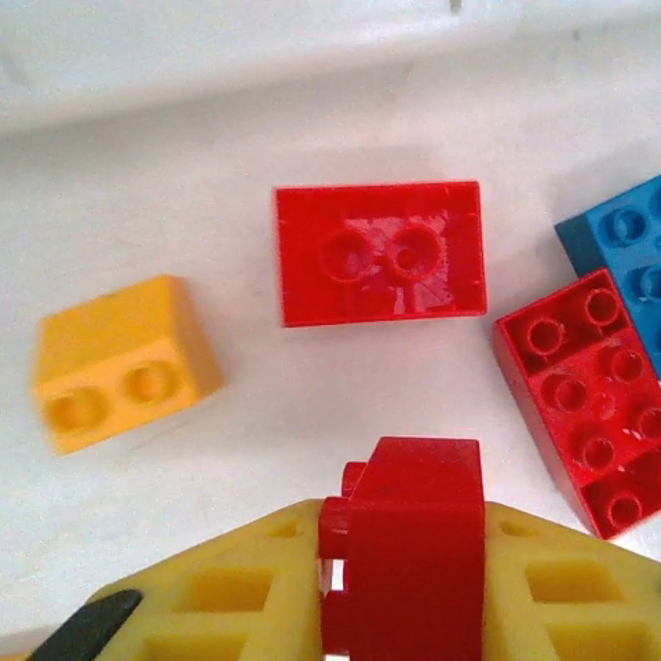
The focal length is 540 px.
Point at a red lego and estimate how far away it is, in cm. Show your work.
Location: (369, 254)
Endpoints: (280, 258), (480, 245)
Size in pixels = sqrt((480 - 280)^2 + (258 - 245)^2) = 200 px
Real size ≈ 4.6 cm
Depth = focal length * real size / size in pixels = 540 * 4.6 / 200 = 12.4 cm
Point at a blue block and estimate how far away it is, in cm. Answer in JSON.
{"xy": [654, 234], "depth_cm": 13.7}
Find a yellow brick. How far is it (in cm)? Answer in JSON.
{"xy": [124, 358], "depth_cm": 11.3}
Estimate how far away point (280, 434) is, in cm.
14.6
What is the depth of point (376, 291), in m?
0.126
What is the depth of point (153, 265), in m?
0.141
